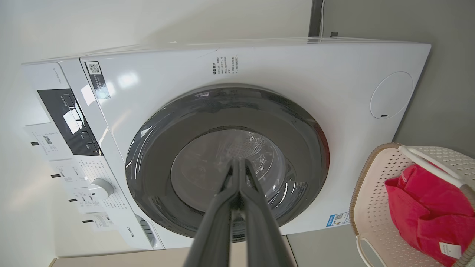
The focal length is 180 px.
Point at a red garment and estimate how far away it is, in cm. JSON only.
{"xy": [431, 210], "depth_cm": 35.8}
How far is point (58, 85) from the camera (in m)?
0.356
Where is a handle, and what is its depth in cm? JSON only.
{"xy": [413, 153], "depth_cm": 32.2}
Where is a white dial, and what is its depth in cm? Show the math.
Position in the image: (101, 189)
Edges: (92, 181), (108, 196)
Apparent size = sqrt((108 - 92)^2 + (196 - 181)^2) = 22 px
True size ≈ 5.5 cm
Depth = focal length * true size / apparent size = 180 * 5.5 / 22 = 45.0 cm
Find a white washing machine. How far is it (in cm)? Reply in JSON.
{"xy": [291, 104], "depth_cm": 36.3}
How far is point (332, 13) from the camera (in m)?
0.745
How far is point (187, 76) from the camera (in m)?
0.356
